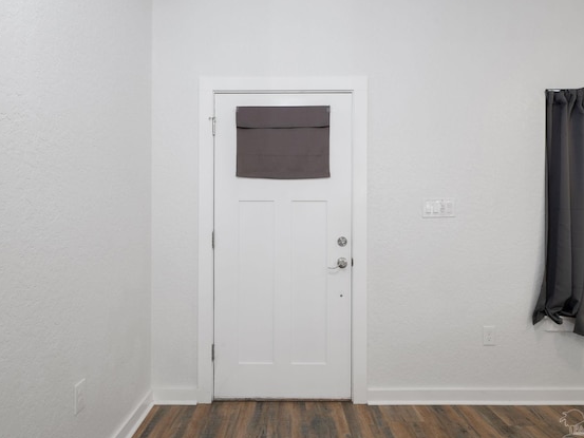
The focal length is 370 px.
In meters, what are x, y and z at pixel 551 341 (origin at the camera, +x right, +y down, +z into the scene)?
(1.68, 0.80, 2.44)

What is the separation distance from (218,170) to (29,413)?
158cm

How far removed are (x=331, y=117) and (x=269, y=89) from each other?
0.44 metres

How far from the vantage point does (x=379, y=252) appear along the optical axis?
2.41 m

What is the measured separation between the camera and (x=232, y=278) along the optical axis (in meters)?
2.39

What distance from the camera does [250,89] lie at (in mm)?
2370

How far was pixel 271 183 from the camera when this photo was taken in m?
2.40

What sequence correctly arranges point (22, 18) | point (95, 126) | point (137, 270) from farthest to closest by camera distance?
point (137, 270), point (95, 126), point (22, 18)

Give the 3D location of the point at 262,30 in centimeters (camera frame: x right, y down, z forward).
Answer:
(-19, -123, 238)

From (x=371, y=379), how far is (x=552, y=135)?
6.41ft

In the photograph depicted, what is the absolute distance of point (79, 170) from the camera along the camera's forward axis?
155cm

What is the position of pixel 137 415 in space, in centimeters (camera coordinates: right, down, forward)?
(-90, 115, 211)

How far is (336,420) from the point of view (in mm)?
2168

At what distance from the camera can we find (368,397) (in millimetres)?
2378

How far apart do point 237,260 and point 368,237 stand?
0.87 metres

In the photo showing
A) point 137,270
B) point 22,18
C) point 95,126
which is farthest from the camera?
point 137,270

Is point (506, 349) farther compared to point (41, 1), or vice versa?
point (506, 349)

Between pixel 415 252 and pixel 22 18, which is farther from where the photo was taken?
pixel 415 252

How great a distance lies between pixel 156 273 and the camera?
2365 mm

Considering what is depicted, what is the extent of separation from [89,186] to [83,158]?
12cm

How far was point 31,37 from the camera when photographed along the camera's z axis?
49.8 inches

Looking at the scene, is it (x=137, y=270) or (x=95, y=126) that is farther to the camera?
(x=137, y=270)

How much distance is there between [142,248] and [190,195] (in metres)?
0.45
